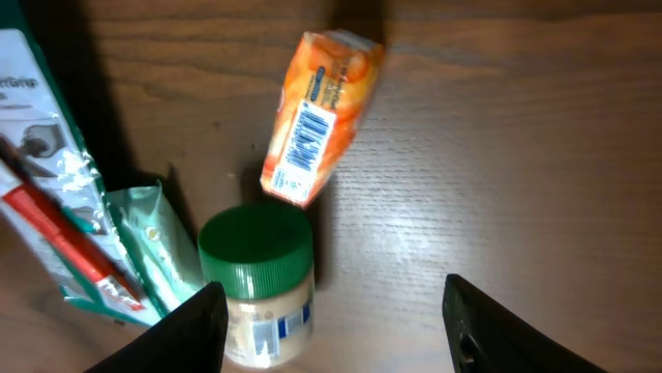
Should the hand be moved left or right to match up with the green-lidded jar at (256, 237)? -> left
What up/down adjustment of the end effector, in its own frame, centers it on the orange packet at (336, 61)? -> up by 6.1 cm
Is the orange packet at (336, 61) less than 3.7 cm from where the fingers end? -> no
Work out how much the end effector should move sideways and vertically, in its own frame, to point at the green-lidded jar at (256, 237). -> left by 4.1 cm; down by 3.6 cm
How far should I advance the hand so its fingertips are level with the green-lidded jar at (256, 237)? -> 9.0 cm
